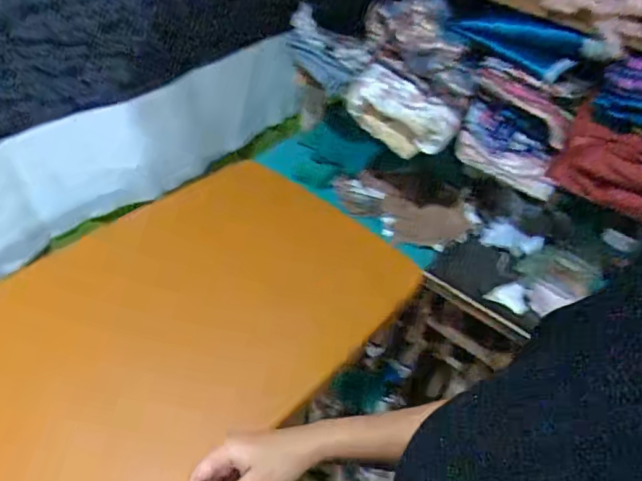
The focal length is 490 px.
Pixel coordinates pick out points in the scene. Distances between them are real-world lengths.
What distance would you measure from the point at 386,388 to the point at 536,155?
0.840 m

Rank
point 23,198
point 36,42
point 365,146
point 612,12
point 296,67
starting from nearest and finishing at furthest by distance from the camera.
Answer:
point 612,12, point 36,42, point 23,198, point 296,67, point 365,146

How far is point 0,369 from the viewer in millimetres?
641

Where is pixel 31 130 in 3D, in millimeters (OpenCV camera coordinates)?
(-501, -191, 844)

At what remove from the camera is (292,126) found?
4.264 ft

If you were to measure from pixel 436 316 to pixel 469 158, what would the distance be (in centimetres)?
41.7

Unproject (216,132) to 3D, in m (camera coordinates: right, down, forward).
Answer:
(-0.259, -0.268, 1.209)

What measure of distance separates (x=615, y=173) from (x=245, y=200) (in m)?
0.641

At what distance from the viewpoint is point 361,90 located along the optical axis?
0.868 meters

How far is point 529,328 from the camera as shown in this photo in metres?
0.929

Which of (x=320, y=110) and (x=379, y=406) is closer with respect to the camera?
(x=320, y=110)

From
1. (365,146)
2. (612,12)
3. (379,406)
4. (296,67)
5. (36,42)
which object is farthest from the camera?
(379,406)

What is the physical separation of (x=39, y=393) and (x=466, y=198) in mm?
893

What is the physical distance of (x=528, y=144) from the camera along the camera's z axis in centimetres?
81.4

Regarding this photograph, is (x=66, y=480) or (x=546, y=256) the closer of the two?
(x=66, y=480)

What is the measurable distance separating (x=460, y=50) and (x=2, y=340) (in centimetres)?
80.4

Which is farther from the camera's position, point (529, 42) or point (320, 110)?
point (320, 110)

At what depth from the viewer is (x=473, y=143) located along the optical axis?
0.858m

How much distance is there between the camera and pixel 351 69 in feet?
3.309

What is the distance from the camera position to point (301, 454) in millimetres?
438

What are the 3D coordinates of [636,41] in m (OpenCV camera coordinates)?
(0.442, -0.279, 0.683)

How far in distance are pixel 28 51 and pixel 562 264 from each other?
1009 millimetres

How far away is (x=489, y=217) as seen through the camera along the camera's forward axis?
1076 mm
